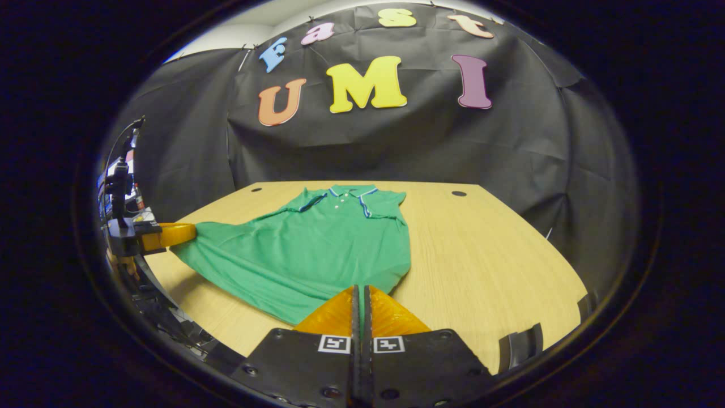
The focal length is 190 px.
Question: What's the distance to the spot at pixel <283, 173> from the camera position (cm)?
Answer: Approximately 91.6cm.

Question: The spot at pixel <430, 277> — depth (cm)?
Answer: That's 23.5cm.

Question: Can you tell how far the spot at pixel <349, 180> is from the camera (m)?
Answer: Depth: 0.856m.

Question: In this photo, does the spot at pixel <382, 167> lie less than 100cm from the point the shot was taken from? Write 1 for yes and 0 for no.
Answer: 1

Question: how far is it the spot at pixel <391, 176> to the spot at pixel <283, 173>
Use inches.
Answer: About 23.0in, straight-line.

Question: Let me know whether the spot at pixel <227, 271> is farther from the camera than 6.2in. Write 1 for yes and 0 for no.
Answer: 1

